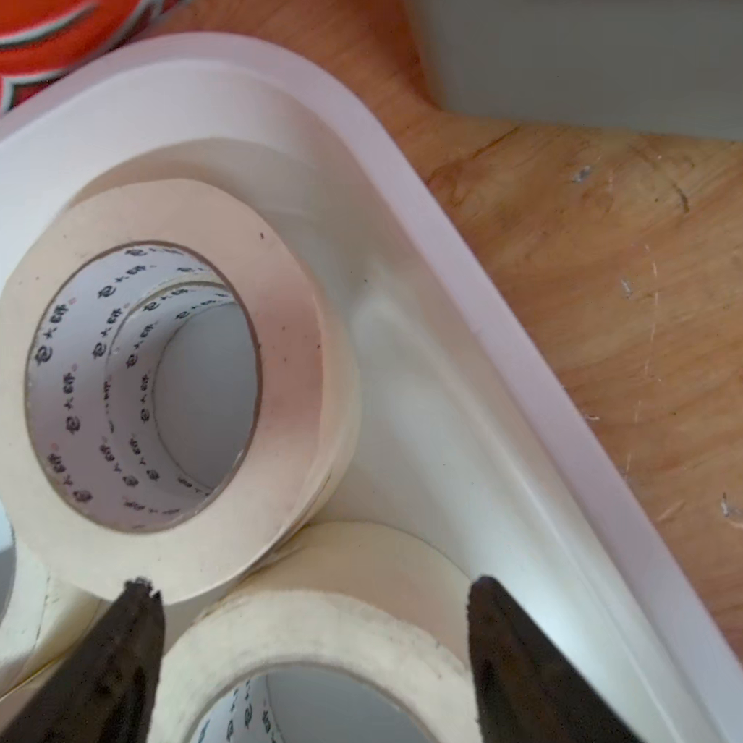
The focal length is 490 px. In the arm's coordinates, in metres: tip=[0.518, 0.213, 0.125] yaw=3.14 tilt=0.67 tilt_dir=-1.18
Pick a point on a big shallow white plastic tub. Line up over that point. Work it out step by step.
Big shallow white plastic tub: pixel (482, 468)
Where the gripper would land: (390, 508)
Offset right in the picture ≈ 0.035 m
Offset up in the picture ≈ 0.016 m
Picture right, in the arm's axes = (cos(yaw), sin(yaw)) = (cos(3.14), sin(3.14)) = (-1.000, 0.002)
Picture up, in the arm's axes = (-sin(yaw), cos(yaw)) = (-0.002, -1.000)
Move = offset right · picture right + offset up · picture up = 0.035 · (-1.000, 0.002) + 0.016 · (-0.002, -1.000) = (-0.035, -0.016) m
Target = tip + move = (0.518, 0.213) + (-0.035, -0.016) = (0.483, 0.197) m
Length of the move = √((-0.035)² + (-0.016)²) = 0.038 m
Lined up already (within 0.02 m)? 0.038 ≥ 0.02, so no
